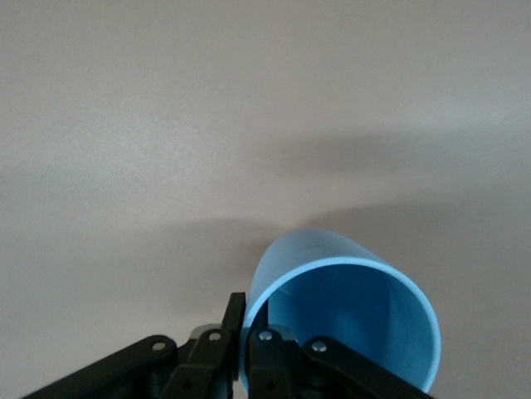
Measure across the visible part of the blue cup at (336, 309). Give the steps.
True size ≈ 7.2 cm
Edges: (247, 309), (433, 311)
Size in pixels = √((433 − 247)² + (311 − 309)²) = 186 px
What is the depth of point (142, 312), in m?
0.262
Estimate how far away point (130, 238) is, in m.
0.253
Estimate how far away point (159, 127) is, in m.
0.240
